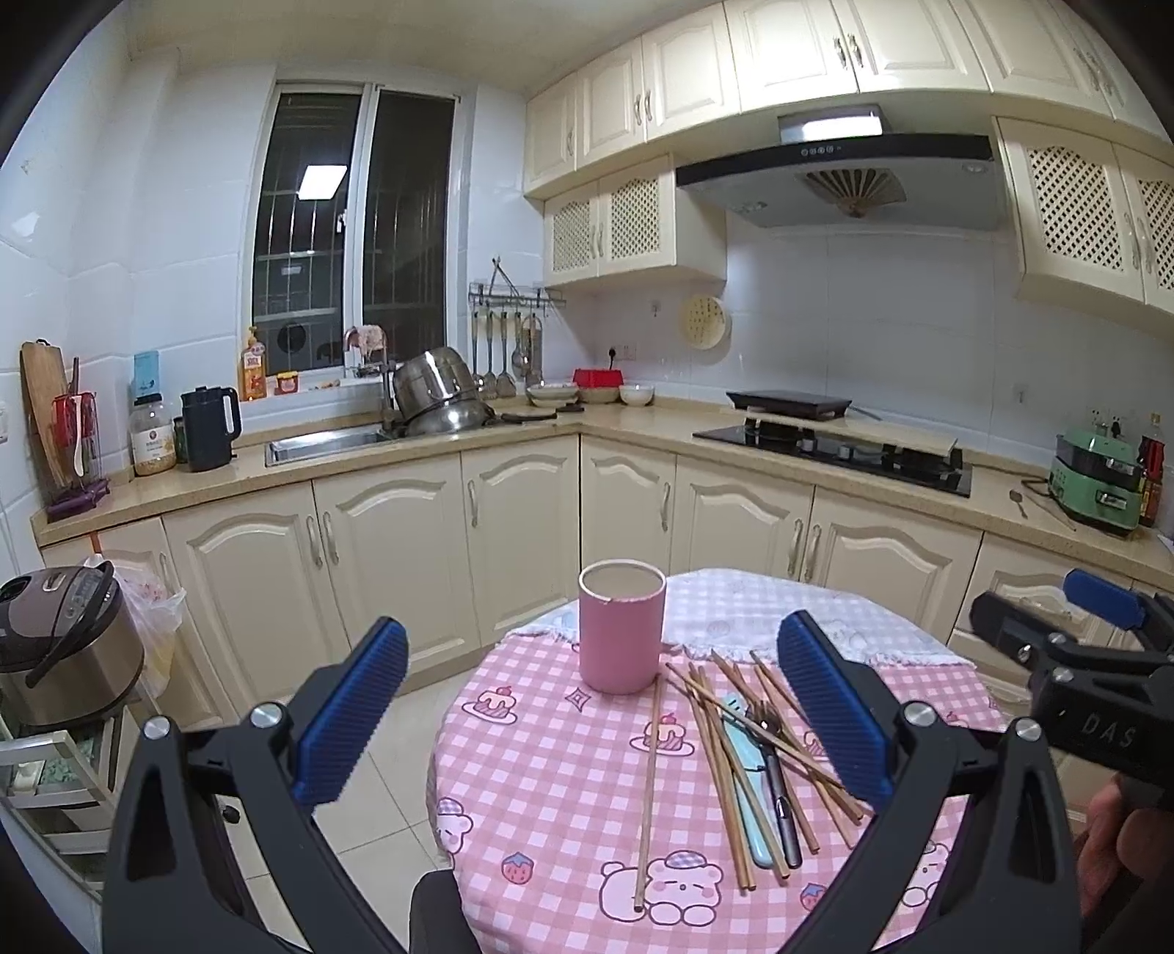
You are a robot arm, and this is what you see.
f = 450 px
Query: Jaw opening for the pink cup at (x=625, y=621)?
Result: 7.5 centimetres.
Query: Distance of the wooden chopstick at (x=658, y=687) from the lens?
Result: 40.8 centimetres.
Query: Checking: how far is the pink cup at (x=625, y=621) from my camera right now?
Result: 37.9 centimetres.
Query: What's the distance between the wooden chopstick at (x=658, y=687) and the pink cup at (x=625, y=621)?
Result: 9.1 centimetres.
